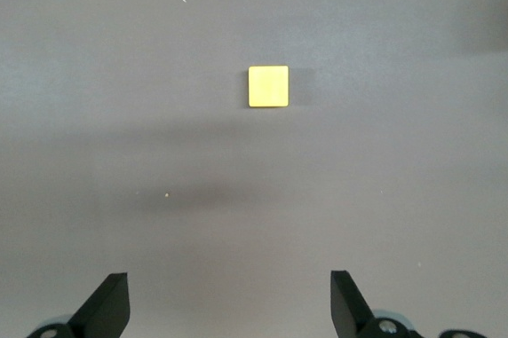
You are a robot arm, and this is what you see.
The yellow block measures 49 millimeters across.
